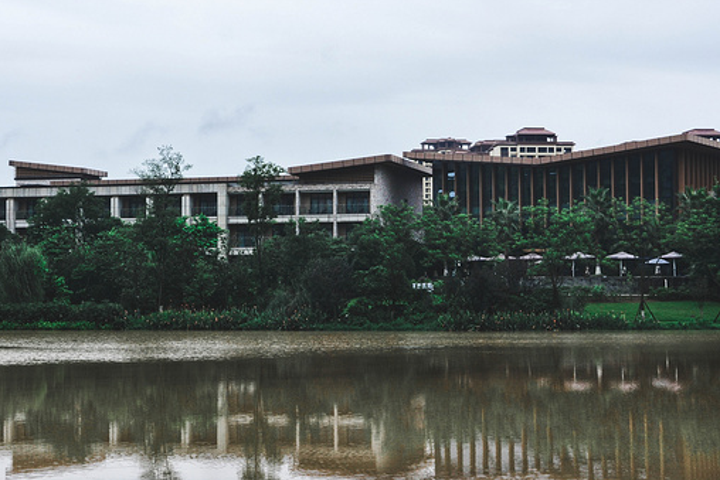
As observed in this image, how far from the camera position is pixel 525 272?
49.9 metres

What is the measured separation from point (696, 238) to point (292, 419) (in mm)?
42901

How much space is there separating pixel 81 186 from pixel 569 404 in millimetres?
63729

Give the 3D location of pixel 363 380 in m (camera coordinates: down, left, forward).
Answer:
(3.43, -0.09, 23.95)

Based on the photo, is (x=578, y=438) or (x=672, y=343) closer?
(x=578, y=438)

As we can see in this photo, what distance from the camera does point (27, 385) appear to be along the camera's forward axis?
2311 centimetres

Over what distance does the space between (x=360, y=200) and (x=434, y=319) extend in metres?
30.1

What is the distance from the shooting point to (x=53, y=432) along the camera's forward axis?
1606cm

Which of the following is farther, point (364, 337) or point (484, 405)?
point (364, 337)

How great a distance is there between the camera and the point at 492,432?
1537 centimetres

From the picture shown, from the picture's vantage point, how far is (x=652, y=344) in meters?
36.7

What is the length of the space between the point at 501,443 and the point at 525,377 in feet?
32.4

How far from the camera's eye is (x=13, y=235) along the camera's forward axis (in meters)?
76.4

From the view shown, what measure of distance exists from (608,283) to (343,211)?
25790 mm

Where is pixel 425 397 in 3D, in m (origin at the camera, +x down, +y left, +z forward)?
(3.25, -1.36, 20.23)

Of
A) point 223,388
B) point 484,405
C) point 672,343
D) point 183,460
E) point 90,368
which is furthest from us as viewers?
point 672,343

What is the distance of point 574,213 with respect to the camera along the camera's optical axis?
71.3 m

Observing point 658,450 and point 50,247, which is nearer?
point 658,450

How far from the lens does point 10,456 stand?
13.9m

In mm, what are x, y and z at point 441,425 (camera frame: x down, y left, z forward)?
(3078, -1352, 16226)

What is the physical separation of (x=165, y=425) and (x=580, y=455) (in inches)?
278

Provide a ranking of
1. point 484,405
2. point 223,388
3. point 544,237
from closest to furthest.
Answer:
1. point 484,405
2. point 223,388
3. point 544,237

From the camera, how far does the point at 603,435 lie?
590 inches
